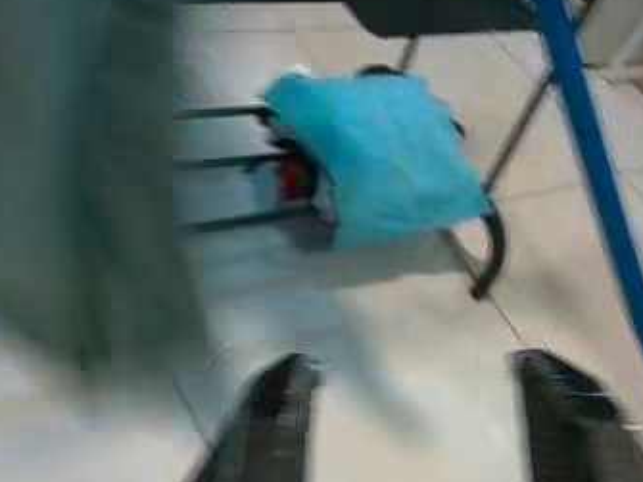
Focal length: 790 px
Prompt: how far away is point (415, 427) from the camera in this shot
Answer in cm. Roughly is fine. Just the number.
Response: 101

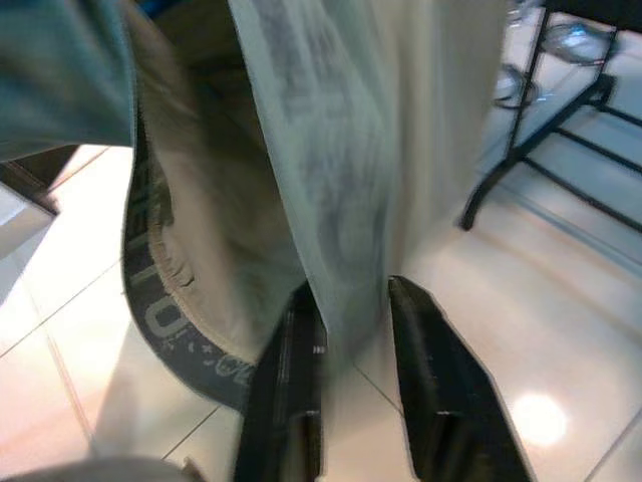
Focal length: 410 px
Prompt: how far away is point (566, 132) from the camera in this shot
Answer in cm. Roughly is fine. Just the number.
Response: 89

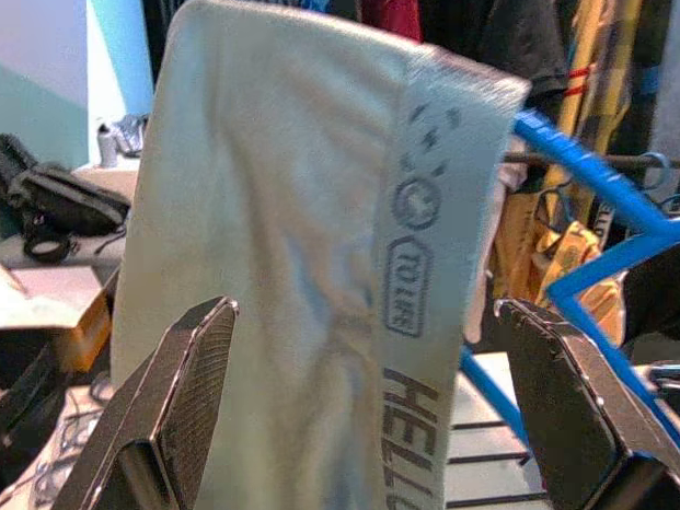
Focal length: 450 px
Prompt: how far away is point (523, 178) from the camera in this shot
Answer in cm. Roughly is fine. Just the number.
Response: 81

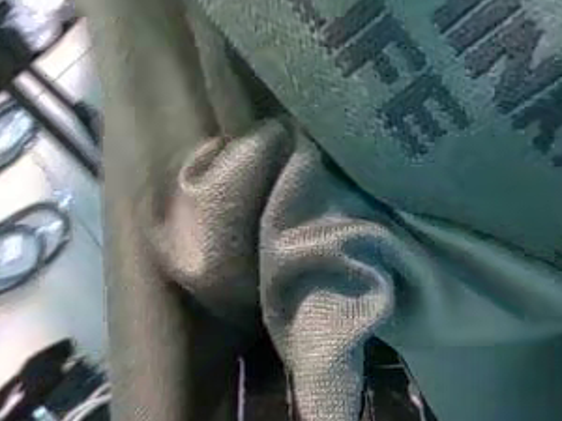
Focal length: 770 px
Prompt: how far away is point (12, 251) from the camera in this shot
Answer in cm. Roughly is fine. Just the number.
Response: 110

